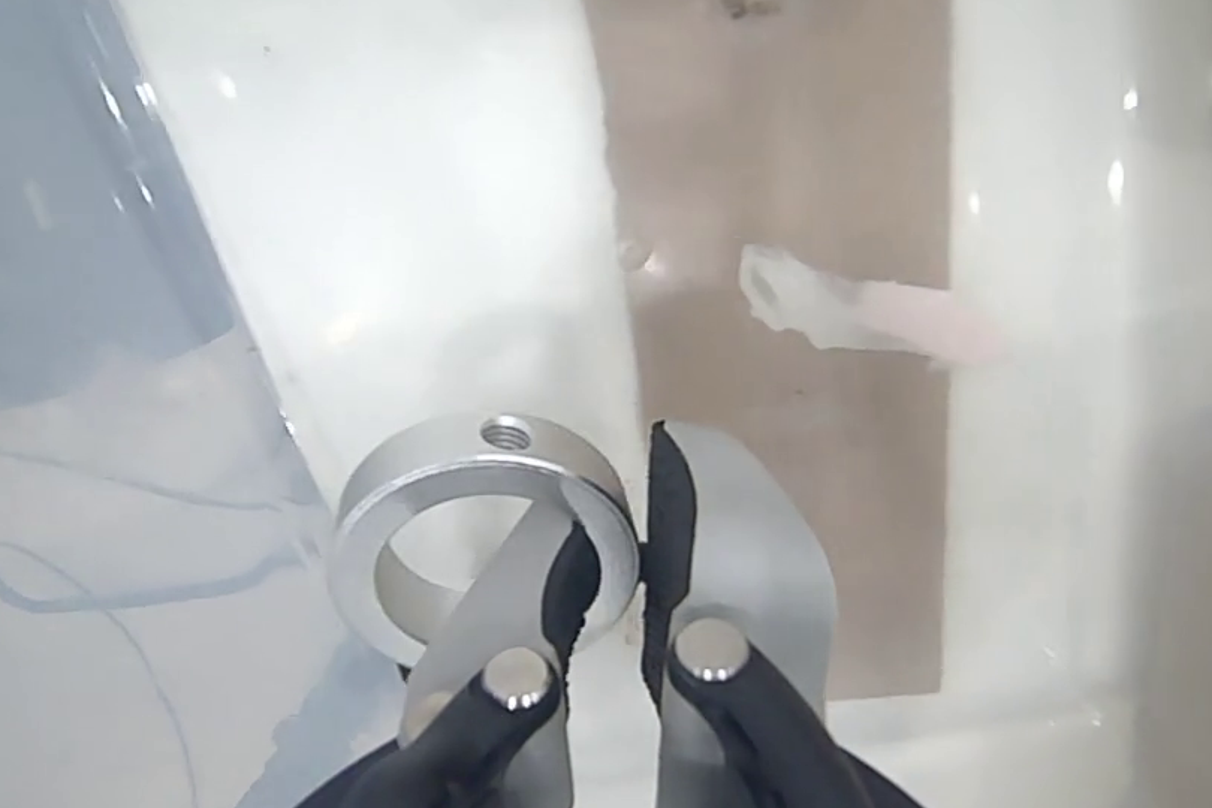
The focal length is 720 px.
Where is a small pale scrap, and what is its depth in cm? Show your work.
Pixel: (846, 317)
Endpoints: (740, 284), (996, 347)
Size in pixels = √((996 - 740)² + (347 - 284)²) = 264 px
True size ≈ 5.0 cm
Distance from the camera = focal length × true size / size in pixels = 720 × 5.0 / 264 = 13.6 cm
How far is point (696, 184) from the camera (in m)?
0.12
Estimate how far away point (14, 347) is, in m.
0.11
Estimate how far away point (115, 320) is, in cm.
12.6
